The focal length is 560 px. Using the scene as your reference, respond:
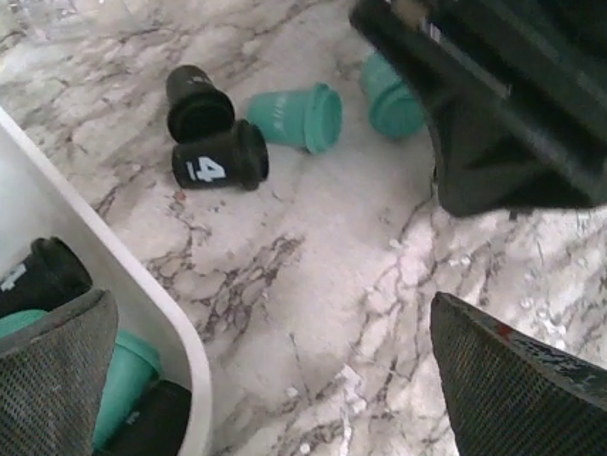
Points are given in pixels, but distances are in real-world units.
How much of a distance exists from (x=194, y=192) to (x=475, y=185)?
0.144 m

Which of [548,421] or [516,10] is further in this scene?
[516,10]

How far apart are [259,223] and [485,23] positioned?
15.9 centimetres

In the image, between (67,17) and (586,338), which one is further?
(67,17)

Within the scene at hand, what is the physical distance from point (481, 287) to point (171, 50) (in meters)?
0.232

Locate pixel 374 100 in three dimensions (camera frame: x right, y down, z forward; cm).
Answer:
(3.5, -6.4, 28.1)

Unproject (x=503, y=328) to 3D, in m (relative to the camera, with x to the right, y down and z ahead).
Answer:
(0.041, 0.021, 0.115)

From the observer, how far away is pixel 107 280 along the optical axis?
0.853 feet

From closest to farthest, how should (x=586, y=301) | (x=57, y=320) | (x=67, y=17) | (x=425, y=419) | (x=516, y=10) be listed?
1. (x=57, y=320)
2. (x=516, y=10)
3. (x=425, y=419)
4. (x=586, y=301)
5. (x=67, y=17)

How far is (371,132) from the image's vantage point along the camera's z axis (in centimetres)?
30.5

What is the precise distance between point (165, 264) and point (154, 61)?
14.1 centimetres

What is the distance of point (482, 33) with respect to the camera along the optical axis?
15.1cm

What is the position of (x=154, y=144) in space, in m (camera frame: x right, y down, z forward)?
(-0.084, -0.047, 0.311)

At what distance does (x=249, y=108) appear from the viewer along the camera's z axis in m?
0.289

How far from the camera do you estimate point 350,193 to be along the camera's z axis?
0.287 metres

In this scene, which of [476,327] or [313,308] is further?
[313,308]

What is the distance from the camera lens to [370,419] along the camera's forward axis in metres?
0.233

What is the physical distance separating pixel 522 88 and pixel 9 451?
0.159 m

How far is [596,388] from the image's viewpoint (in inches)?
3.34

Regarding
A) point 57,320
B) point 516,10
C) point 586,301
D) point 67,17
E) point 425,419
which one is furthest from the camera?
point 67,17

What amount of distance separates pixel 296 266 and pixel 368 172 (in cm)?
6.5

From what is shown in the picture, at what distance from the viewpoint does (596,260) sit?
0.261m

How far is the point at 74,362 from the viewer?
0.118 metres
